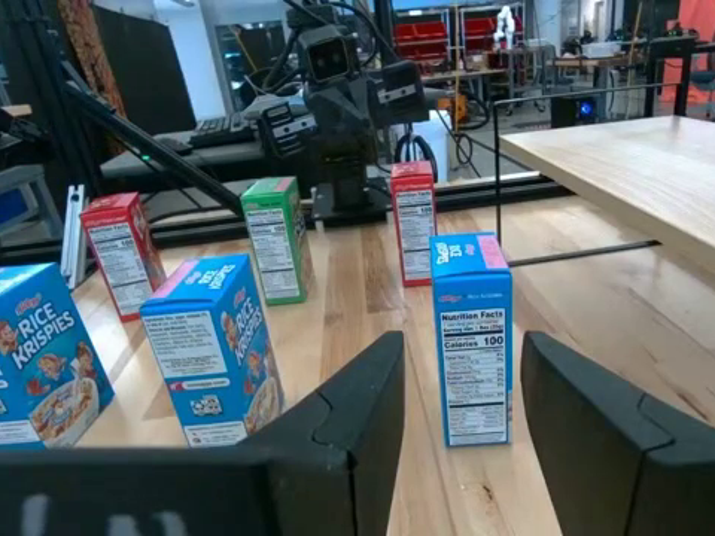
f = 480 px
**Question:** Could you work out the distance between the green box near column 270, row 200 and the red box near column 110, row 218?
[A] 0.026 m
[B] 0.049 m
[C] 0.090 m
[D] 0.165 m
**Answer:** D

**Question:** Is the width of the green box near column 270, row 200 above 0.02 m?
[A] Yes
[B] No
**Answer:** A

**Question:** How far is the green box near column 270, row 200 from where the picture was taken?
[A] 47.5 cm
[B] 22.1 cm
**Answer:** A

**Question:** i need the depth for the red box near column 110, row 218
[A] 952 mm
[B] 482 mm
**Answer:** B

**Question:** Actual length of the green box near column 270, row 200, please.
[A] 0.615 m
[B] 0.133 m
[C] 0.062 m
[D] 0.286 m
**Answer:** B

